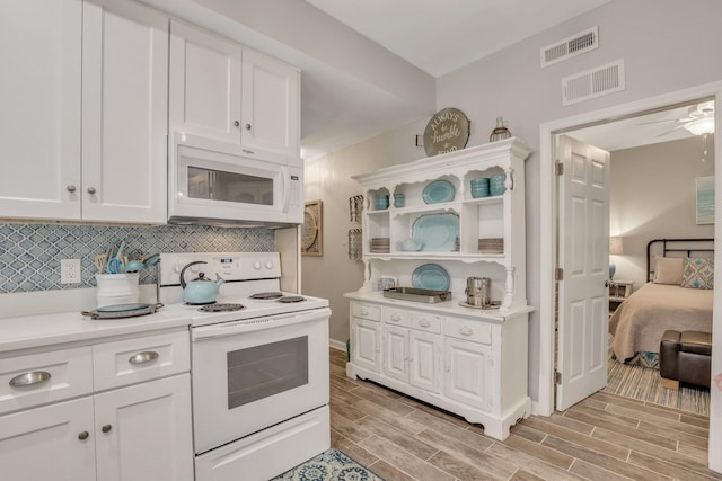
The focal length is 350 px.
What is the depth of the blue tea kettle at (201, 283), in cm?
198.0
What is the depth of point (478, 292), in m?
2.662
